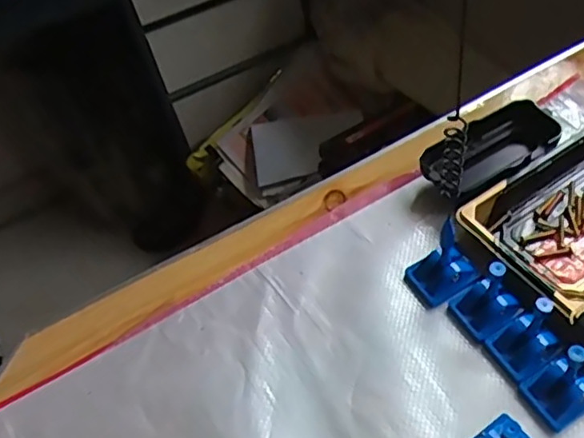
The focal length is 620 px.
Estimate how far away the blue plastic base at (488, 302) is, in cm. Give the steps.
Endpoints: (452, 317), (506, 267)
Physical span ≈ 4.6 cm
Span in pixels = √((506 - 452)² + (317 - 267)²) = 74 px
Depth = focal length · physical span / span in pixels = 620 · 4.6 / 74 = 38.5 cm
